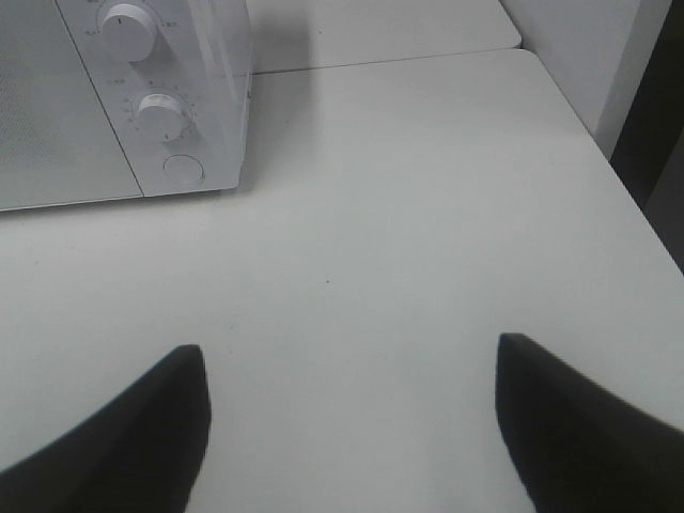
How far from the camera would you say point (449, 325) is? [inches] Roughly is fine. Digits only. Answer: 16
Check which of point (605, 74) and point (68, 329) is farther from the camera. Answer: point (605, 74)
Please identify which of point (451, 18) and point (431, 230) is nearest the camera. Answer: point (431, 230)
